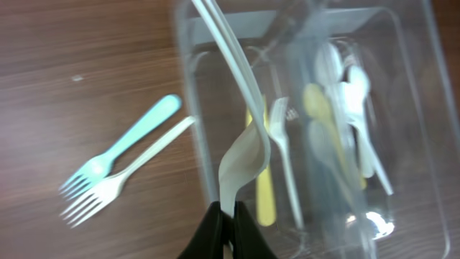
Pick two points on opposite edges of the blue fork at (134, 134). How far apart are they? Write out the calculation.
Real size ~ 17.0 cm
Opposite edges: (64, 196), (178, 97)
Apparent size = sqrt((178 - 64)**2 + (196 - 97)**2) = 151 px
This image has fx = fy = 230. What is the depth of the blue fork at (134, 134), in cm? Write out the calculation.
Distance from the camera = focal length * real size / apparent size = 230 * 17.0 / 151 = 25.9 cm
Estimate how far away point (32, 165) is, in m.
0.256
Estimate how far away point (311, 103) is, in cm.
31.7
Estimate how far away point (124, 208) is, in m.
0.268
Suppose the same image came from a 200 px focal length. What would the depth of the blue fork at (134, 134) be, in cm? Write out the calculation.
Distance from the camera = focal length * real size / apparent size = 200 * 17.0 / 151 = 22.5 cm
